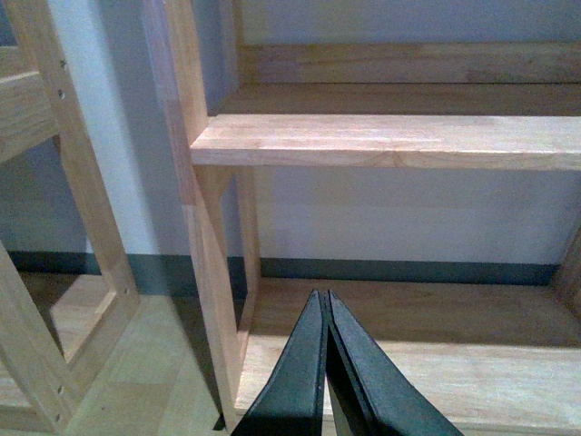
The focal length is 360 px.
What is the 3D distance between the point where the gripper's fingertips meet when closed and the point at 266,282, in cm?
65.7

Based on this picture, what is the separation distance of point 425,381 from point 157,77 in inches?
22.26

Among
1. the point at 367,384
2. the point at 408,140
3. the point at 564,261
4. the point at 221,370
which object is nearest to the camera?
the point at 367,384

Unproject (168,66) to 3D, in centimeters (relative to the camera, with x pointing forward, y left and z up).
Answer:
(27.7, 9.4, 12.0)

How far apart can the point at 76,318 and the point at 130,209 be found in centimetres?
22.7

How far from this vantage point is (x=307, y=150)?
306 millimetres

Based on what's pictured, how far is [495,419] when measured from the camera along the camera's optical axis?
0.52 m

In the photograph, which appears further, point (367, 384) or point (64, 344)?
point (64, 344)

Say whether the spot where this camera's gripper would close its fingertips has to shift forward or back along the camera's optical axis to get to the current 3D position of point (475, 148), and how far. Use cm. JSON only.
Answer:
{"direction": "forward", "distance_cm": 20.7}

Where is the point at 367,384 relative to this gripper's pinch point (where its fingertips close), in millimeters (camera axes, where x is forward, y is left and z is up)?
(-35, -6, -7)

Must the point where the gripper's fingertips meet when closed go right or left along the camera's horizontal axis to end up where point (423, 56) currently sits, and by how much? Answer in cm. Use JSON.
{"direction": "right", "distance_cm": 18.2}

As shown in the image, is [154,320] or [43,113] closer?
[43,113]

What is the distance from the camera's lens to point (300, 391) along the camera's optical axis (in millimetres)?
64

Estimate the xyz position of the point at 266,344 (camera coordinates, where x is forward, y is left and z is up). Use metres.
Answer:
(0.625, 0.042, -0.213)

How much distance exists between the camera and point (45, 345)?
0.53 meters

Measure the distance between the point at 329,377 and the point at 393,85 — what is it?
1.679ft

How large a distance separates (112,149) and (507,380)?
765 millimetres

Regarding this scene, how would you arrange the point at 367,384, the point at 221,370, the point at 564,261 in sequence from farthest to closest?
1. the point at 564,261
2. the point at 221,370
3. the point at 367,384

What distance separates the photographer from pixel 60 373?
1.865 feet

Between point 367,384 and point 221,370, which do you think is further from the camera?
point 221,370

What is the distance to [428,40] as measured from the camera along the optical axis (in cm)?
52.8

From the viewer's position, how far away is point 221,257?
0.43 meters

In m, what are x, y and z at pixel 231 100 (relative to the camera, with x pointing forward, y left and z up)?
(0.463, 0.075, 0.156)

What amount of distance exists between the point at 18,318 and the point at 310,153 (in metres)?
0.45

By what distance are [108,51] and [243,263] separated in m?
0.42

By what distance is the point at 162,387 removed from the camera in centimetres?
63.9

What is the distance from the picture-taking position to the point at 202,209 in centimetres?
35.7
